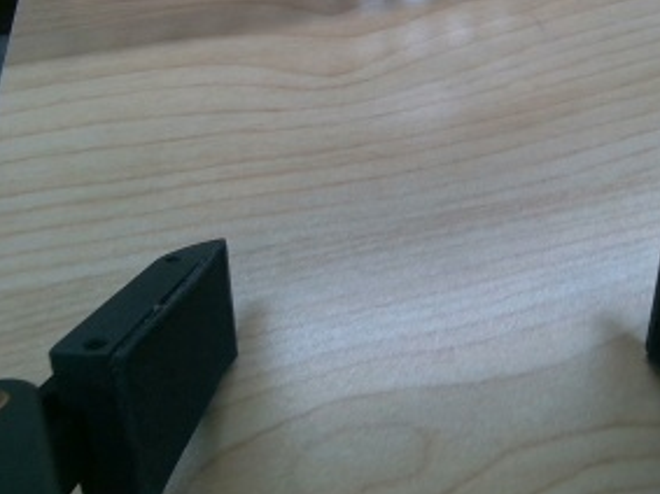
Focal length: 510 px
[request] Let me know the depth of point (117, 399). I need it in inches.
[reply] Approximately 2.6in.
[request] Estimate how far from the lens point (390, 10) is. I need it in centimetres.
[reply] Approximately 15.1cm.
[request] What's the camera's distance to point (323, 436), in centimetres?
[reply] Approximately 9.9cm.
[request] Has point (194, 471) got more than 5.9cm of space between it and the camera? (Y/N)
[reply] Y.
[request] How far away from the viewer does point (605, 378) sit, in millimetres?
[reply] Approximately 96mm.
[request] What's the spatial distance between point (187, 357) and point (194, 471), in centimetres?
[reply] Approximately 3.3cm.
